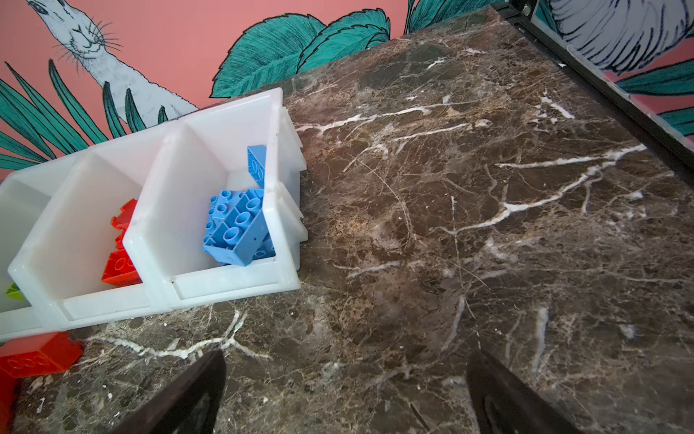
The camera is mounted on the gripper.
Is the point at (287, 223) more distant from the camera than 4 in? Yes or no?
Yes
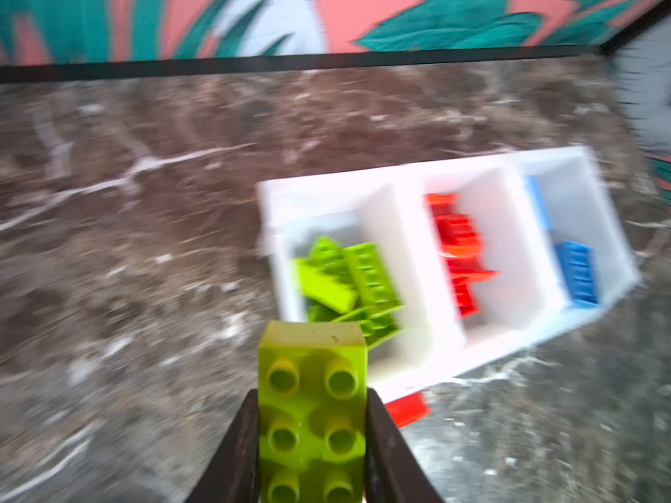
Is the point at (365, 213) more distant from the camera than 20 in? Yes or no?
No
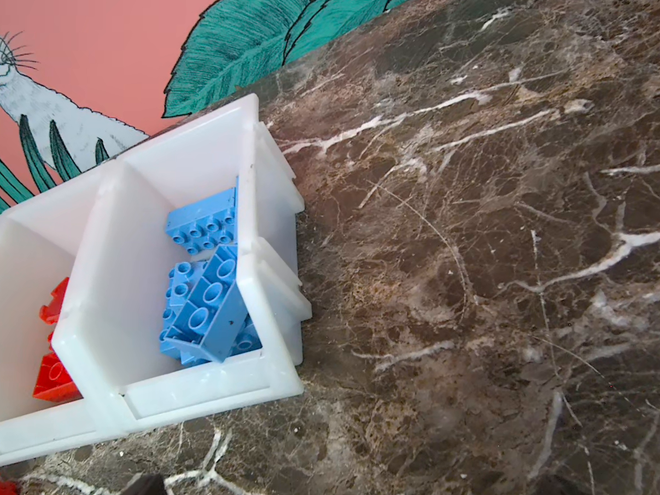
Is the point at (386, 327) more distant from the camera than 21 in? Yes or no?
No
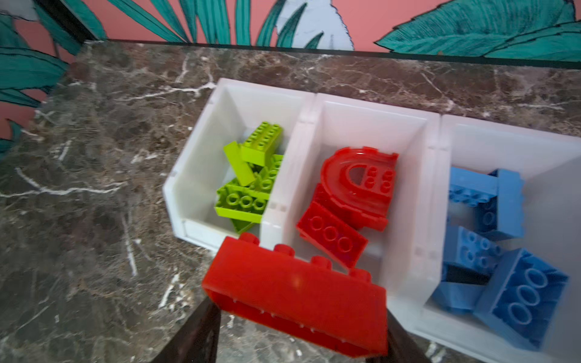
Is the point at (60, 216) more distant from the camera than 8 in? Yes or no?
Yes
